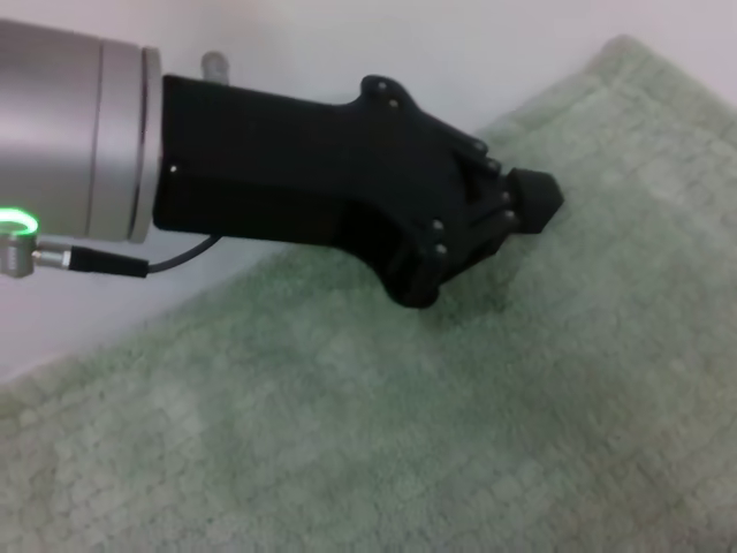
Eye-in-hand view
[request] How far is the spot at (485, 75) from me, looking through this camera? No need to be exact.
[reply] Roughly 316 mm
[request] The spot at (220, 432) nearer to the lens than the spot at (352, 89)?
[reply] Yes
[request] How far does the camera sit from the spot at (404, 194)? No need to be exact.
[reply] Roughly 224 mm
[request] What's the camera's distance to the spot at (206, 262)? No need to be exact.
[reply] Roughly 277 mm
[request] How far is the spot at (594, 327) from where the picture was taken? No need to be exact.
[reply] Roughly 248 mm
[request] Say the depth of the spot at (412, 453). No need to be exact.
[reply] Roughly 230 mm
